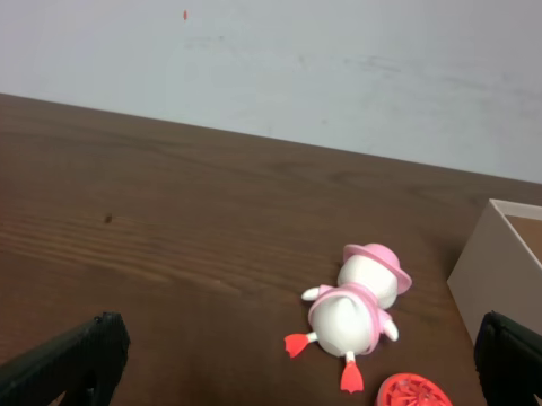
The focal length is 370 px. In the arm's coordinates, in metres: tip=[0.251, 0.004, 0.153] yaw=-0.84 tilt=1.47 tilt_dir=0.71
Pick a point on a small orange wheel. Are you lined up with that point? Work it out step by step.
Small orange wheel: at (409, 389)
Going straight down, the gripper lands: below the image
Error right in the image ~ 0.101 m
Error up in the image ~ 0.078 m
Image right, in the arm's axes = (cos(yaw), sin(yaw)) = (cos(-0.84), sin(-0.84)) = (0.667, -0.745)
Image up, in the arm's axes = (-sin(yaw), cos(yaw)) = (0.745, 0.667)
Move = error right * image right + error up * image up = 0.101 * (0.667, -0.745) + 0.078 * (0.745, 0.667) = (0.125, -0.023) m
New position = tip + move = (0.251, 0.004) + (0.125, -0.023) = (0.376, -0.019) m
Length of the move = sqrt(0.125**2 + (-0.023)**2) = 0.127 m
Lined up (within 0.02 m)? 0.127 >= 0.02, so no
